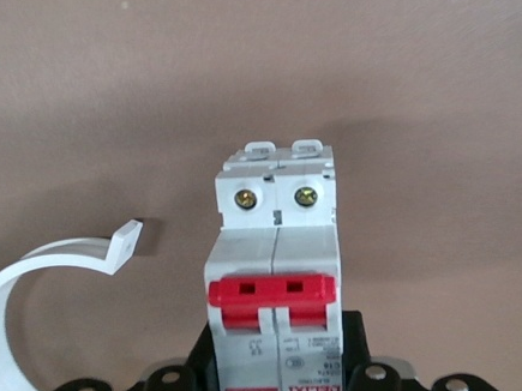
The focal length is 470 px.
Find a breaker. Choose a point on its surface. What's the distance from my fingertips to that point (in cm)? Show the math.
Where the fingertips would meet: at (285, 335), depth: about 16.4 cm
Breaker: at (271, 271), depth: about 12.8 cm
Ahead = object depth - fingertip depth = 12.8 - 16.4 = -3.6 cm
Right of the fingertips: about -0.1 cm
Down from the fingertips: about -3.1 cm
Total distance = sqrt(ahead^2 + right^2 + down^2) = sqrt((-3.6)^2 + (-0.1)^2 + (-3.1)^2) = 4.8 cm
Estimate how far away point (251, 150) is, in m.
0.176
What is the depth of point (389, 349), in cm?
23.8
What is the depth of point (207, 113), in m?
0.214
